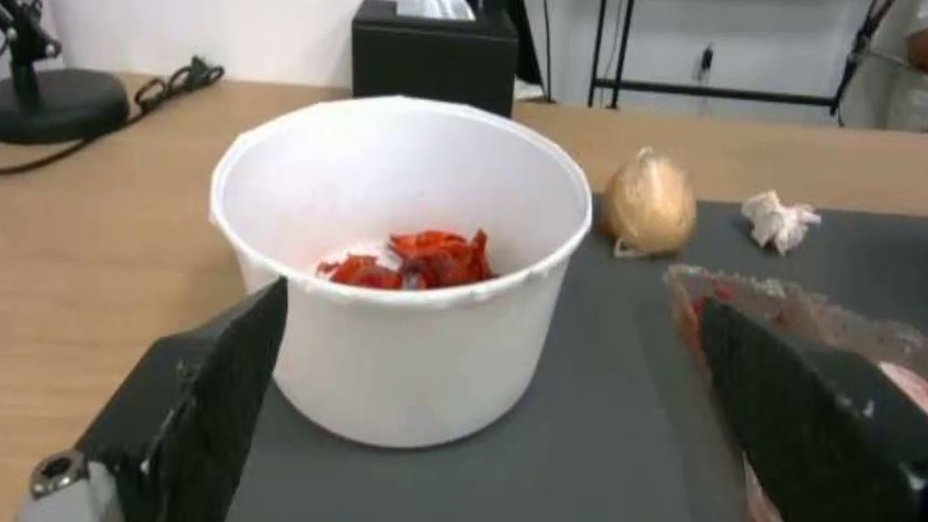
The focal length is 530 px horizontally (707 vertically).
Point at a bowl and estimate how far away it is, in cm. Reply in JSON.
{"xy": [407, 354], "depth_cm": 25.3}
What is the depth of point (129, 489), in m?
0.074
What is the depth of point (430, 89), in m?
0.660
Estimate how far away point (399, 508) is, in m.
0.271
